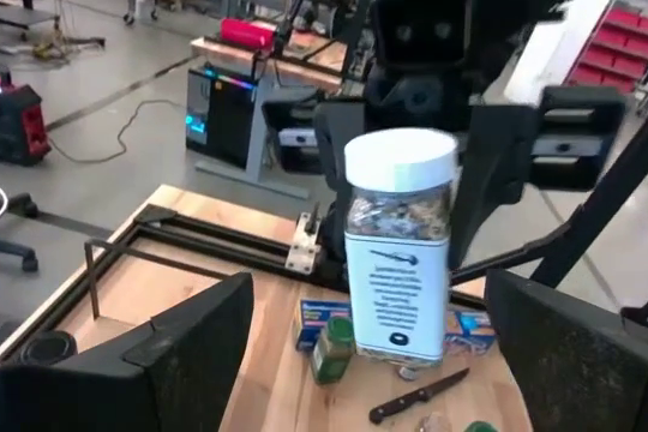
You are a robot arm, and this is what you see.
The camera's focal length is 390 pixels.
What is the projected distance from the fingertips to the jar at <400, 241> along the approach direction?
0.041m
